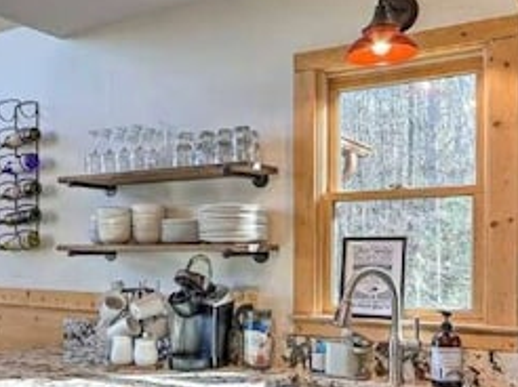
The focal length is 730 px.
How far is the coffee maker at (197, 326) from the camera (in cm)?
272.7
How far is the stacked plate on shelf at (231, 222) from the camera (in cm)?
269.9
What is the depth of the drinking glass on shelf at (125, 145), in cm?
298.8
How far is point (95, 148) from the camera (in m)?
3.16
